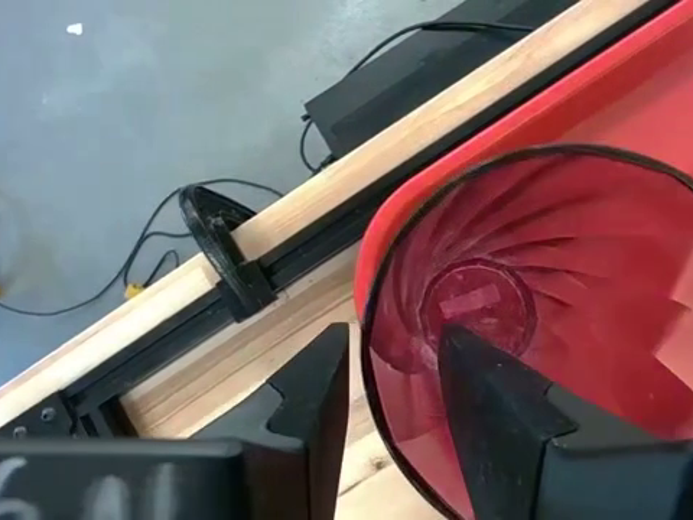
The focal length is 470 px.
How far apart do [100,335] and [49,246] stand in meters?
1.149

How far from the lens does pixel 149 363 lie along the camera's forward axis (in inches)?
10.52

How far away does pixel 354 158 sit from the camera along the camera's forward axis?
0.266m

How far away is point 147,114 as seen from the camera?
3.992 ft

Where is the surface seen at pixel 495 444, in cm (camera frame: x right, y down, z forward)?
(2.4, 2.9, 7.4)

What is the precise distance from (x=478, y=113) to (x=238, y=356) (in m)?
0.189

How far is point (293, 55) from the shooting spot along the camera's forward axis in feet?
3.850

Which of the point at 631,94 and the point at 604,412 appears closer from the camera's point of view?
the point at 604,412

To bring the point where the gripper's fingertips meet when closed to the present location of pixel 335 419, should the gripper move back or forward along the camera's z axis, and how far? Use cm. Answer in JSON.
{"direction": "back", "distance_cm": 3.0}

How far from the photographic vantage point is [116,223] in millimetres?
1208

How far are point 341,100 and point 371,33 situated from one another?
633mm

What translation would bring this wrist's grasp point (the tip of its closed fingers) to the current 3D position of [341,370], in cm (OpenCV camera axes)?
(-1.3, 0.0, -2.7)

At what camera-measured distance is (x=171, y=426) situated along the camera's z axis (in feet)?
0.905

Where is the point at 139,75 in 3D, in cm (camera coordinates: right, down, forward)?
(-54.0, -48.0, 122.8)

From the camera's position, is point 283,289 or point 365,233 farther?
point 283,289

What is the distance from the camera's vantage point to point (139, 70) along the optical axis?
1.229 m

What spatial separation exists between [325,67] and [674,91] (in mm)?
1017

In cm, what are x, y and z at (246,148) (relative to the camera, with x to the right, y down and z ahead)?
(-24.9, -27.8, 117.1)

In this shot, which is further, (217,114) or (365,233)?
(217,114)

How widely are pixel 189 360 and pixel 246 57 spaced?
1.093 meters

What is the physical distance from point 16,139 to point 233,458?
5.088 feet

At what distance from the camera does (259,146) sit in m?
1.166

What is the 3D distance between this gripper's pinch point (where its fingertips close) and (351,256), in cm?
15.8

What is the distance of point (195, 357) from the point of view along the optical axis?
27.6 cm

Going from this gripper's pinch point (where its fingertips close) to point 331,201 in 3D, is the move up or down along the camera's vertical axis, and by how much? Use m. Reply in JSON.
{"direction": "up", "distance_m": 0.052}

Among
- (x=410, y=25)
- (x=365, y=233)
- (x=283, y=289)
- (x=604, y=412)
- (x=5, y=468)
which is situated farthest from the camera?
(x=410, y=25)

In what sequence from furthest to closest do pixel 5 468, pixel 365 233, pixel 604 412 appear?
pixel 365 233 → pixel 604 412 → pixel 5 468
